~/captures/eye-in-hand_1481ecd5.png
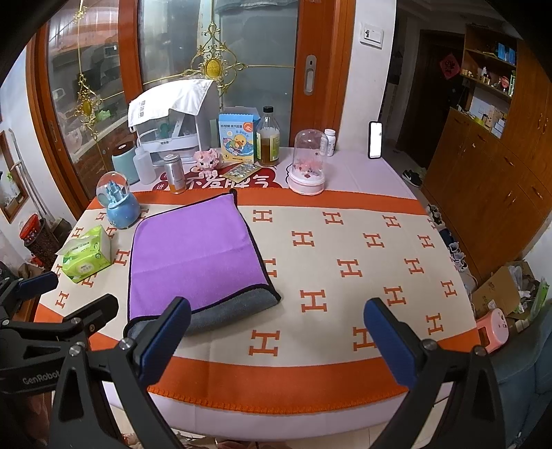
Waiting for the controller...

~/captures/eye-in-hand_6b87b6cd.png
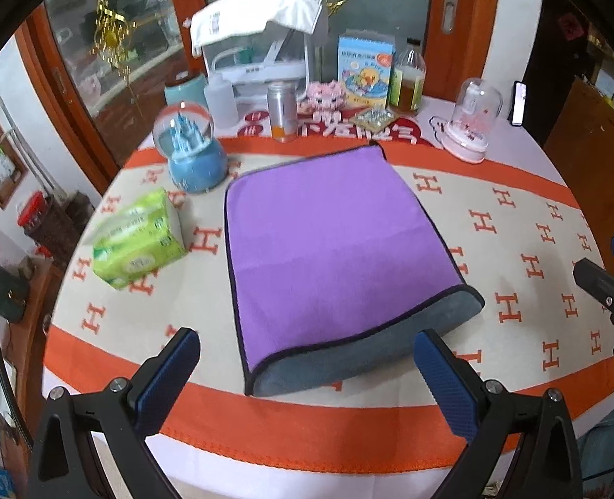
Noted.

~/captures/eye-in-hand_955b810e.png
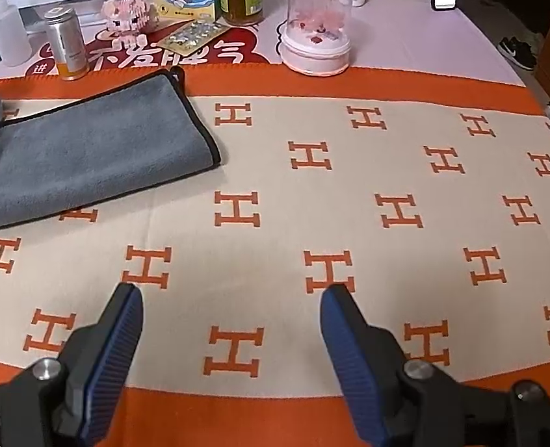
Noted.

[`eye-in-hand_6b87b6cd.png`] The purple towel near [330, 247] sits 13in from the camera.
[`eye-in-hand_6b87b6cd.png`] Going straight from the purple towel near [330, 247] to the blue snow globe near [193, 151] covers 10in.
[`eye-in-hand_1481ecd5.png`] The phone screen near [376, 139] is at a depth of 29in.
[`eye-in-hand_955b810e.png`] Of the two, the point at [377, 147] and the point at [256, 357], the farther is the point at [377, 147].
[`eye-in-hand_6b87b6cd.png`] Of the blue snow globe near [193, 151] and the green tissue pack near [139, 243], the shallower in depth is the green tissue pack.
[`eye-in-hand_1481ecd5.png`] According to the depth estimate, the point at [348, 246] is 18in from the camera.
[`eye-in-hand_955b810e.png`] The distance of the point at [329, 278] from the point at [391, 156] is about 7in.
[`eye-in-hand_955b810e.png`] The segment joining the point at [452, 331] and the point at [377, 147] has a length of 9in.
